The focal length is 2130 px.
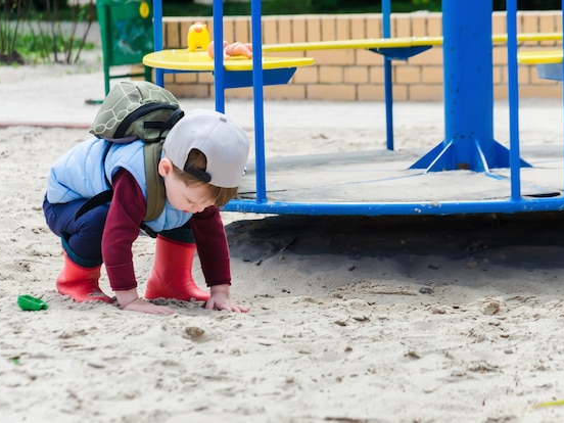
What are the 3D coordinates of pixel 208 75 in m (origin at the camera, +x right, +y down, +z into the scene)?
(-0.66, -1.23, 19.22)

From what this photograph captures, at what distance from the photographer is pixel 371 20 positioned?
18410 millimetres

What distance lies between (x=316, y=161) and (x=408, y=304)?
3746 millimetres

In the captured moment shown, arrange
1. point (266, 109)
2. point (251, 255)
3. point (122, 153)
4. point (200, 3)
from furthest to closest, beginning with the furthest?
point (200, 3), point (266, 109), point (251, 255), point (122, 153)

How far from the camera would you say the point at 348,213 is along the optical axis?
305 inches

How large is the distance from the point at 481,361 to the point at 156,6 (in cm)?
329

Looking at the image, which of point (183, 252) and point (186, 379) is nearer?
point (186, 379)

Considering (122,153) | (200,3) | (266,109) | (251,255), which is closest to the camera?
(122,153)

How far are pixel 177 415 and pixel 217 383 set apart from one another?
0.40m

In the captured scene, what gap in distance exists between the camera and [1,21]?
80.2 feet

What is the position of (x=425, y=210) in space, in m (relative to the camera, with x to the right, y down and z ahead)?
(0.52, 0.00, 7.64)

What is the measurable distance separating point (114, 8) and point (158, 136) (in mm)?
11661

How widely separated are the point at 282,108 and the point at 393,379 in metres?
12.7

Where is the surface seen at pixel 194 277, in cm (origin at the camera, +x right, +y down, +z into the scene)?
(-35, 26, 840)

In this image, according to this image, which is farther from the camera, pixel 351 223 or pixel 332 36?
pixel 332 36

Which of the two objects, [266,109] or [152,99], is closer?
[152,99]

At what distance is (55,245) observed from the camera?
30.0 feet

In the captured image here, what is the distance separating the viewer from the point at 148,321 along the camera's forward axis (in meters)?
5.92

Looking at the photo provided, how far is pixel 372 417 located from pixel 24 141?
9733mm

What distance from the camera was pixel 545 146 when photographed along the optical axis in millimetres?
11702

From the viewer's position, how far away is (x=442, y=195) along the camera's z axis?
26.4ft

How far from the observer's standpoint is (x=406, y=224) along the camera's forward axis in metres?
9.60

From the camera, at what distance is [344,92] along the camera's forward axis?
735 inches
